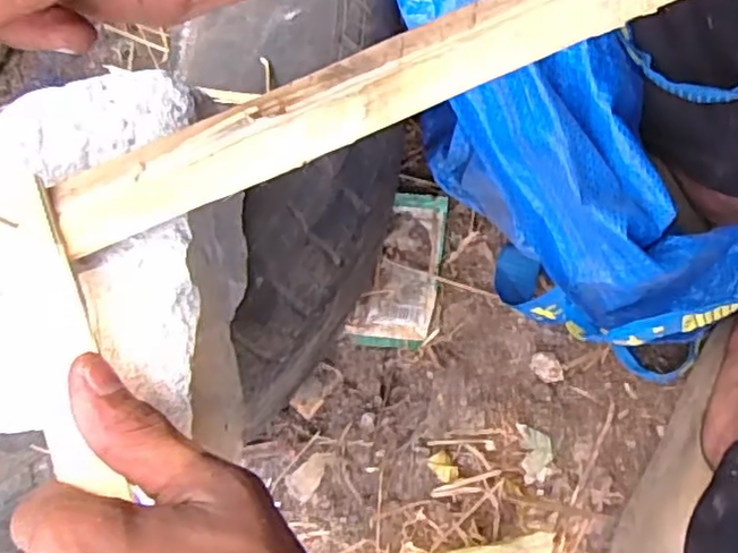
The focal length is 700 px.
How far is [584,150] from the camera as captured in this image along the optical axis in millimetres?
397

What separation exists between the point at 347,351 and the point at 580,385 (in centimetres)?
18.1

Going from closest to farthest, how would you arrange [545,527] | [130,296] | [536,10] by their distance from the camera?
1. [536,10]
2. [130,296]
3. [545,527]

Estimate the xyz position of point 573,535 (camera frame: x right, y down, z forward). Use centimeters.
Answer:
(15.1, 19.1, 51.3)

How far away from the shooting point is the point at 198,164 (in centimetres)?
25.1

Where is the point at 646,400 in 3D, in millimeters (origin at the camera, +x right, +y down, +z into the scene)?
(214, 95, 527)

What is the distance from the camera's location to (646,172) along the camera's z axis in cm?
40.5

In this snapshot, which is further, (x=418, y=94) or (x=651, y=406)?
(x=651, y=406)

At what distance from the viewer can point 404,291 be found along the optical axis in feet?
1.778

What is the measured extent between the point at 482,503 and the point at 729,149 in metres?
0.306

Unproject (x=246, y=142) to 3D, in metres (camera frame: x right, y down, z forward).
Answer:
(-0.042, -0.047, 0.249)

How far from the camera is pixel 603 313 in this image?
0.459 m

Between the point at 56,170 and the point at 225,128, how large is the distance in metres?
0.077

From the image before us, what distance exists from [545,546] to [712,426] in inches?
5.94

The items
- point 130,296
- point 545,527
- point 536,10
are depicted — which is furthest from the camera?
point 545,527

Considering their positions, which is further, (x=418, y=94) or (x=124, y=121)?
(x=124, y=121)

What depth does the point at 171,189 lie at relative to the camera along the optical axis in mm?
251

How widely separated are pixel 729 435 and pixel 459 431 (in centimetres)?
18.9

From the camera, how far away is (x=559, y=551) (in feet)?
1.675

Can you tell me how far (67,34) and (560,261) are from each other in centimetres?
32.5

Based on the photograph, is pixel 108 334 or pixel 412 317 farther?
pixel 412 317

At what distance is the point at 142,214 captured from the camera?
0.251 meters

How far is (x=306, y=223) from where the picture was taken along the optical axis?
351 millimetres
